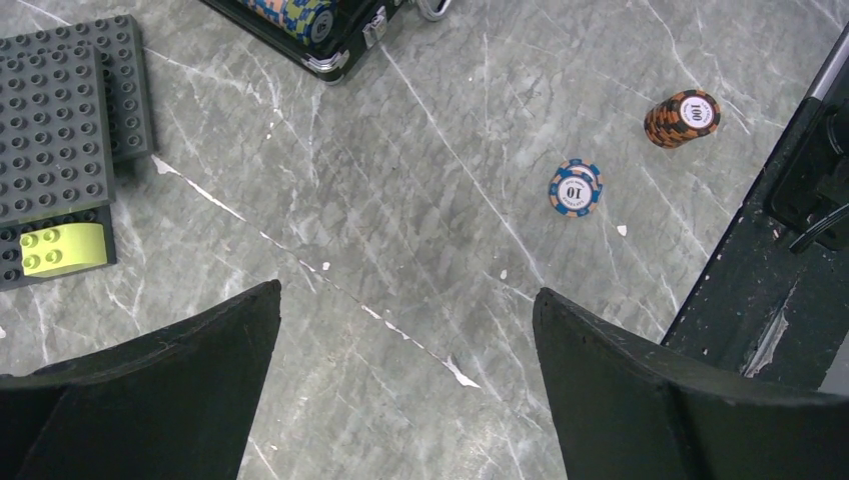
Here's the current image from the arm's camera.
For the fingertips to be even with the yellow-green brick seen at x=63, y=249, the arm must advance 11.2 cm.
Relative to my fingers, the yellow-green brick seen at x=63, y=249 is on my left.
